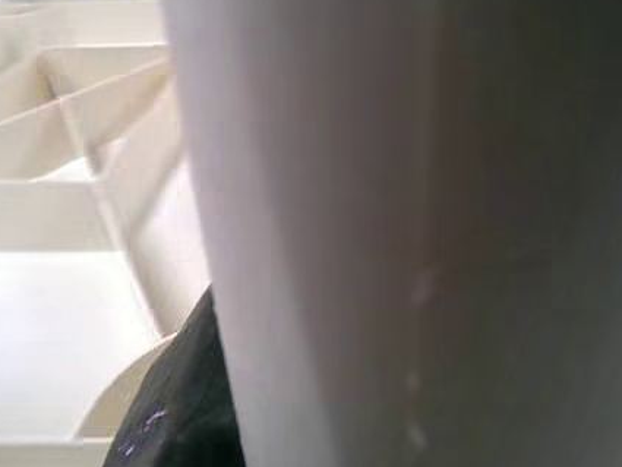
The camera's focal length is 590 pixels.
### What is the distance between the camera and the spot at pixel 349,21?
2 inches

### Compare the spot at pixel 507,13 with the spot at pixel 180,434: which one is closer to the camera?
the spot at pixel 507,13

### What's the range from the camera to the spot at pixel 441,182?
2 inches

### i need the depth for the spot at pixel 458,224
2 inches

